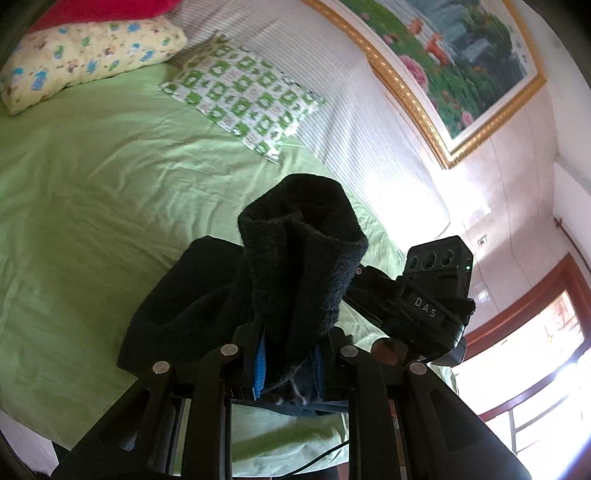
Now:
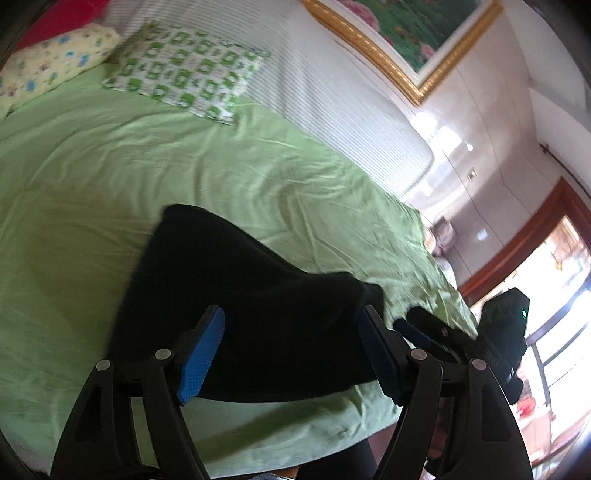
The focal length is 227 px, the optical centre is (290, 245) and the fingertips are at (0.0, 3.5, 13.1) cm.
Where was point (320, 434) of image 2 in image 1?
[309, 453]
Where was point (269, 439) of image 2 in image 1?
[273, 451]
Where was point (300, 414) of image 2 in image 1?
[298, 435]
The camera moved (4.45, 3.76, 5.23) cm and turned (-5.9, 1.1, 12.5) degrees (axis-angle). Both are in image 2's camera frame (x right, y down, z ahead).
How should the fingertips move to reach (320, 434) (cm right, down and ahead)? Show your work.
In image 1: (309, 453)
Lens distortion: too large to triangulate
Estimated depth ≈ 16.8 cm
Right of the camera ≈ 3.0 cm
Down from the camera ≈ 19.0 cm
Offset = (right, down, depth) - fingertips = (3.0, 19.0, 16.8) - (0.0, 3.5, 13.1) = (3.0, 15.5, 3.7) cm
If I closed now, would that point be between the fingertips? no
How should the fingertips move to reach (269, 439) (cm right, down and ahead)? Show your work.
In image 1: (273, 451)
Lens distortion: too large to triangulate
Estimated depth ≈ 14.8 cm
Right of the camera ≈ -1.9 cm
Down from the camera ≈ 17.4 cm
Offset = (right, down, depth) - fingertips = (-1.9, 17.4, 14.8) - (0.0, 3.5, 13.1) = (-1.9, 13.9, 1.7) cm
If I closed now, would that point be between the fingertips? no
